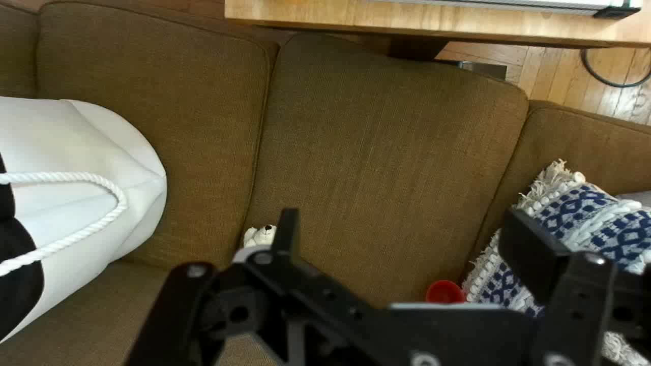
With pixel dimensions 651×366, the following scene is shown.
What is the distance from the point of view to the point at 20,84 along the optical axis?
0.862 metres

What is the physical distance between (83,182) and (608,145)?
99.4 cm

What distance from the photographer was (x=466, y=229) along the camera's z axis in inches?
32.59

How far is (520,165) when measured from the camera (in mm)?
797

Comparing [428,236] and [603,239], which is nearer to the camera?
[603,239]

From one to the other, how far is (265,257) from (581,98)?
1.109m

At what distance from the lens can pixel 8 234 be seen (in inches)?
19.76

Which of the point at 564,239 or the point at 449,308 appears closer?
the point at 449,308

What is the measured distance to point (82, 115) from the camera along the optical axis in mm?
767

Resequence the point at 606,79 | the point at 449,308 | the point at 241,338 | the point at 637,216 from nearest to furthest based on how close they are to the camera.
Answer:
1. the point at 449,308
2. the point at 637,216
3. the point at 241,338
4. the point at 606,79

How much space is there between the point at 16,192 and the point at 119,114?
373 millimetres

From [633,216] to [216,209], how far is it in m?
0.784

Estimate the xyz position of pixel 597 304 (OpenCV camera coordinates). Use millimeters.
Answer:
(64, 29, 89)

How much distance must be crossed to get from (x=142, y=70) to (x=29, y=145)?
1.093 feet

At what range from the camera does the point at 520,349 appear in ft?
0.271

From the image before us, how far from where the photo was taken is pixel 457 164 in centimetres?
80.0

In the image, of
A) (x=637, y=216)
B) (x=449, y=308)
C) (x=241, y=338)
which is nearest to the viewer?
(x=449, y=308)

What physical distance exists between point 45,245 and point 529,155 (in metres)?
0.880

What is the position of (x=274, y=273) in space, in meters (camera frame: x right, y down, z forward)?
(-0.016, 0.026, 0.109)

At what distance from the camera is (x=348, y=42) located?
0.804m

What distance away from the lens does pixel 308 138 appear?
83.3 cm

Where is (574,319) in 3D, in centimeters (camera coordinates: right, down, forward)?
(5.5, 3.0, 8.4)

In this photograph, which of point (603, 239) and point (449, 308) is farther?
point (603, 239)
